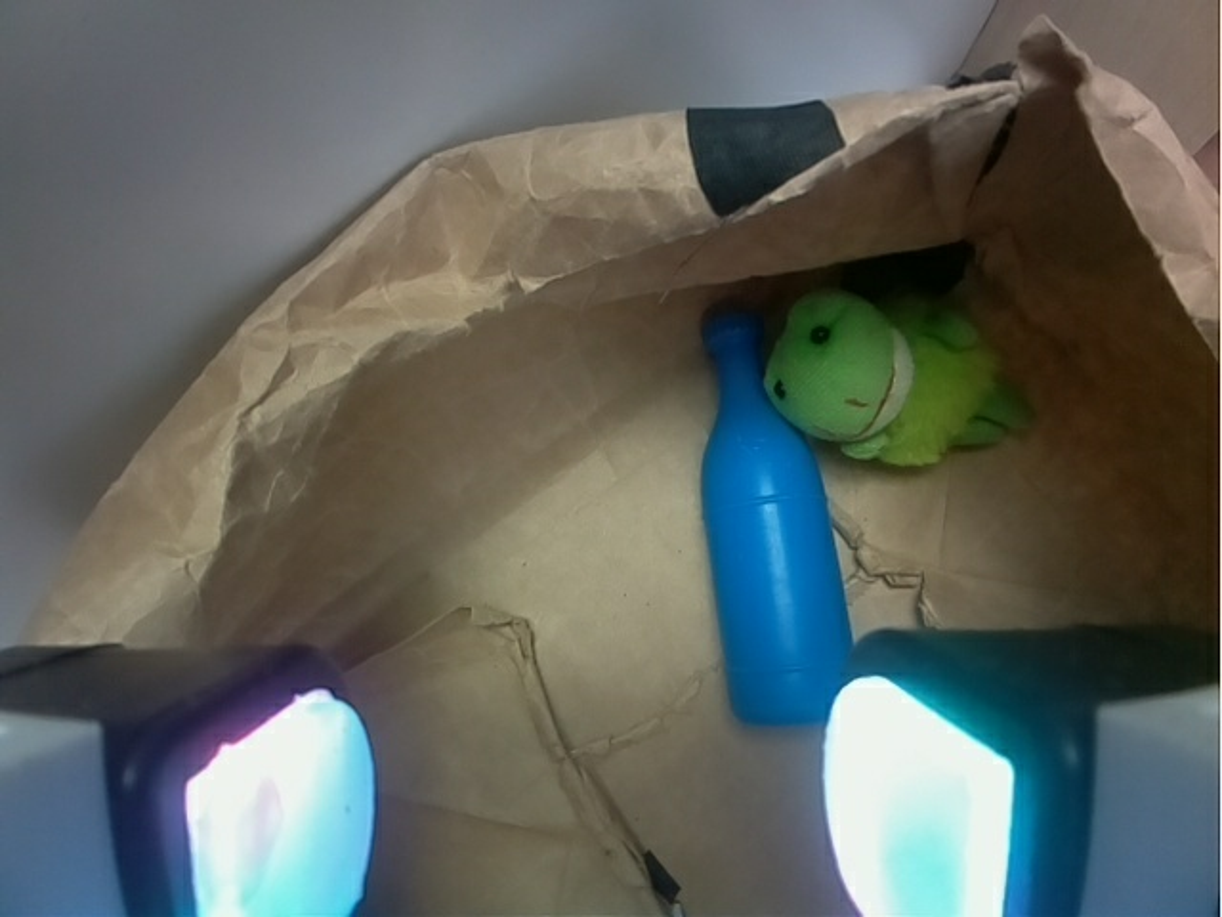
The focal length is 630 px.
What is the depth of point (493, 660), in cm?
18.0
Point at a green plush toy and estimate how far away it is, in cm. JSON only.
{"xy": [902, 386], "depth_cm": 14.6}
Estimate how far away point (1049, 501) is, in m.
0.174
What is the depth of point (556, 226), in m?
0.107
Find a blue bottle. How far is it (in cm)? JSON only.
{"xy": [783, 612], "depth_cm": 15.5}
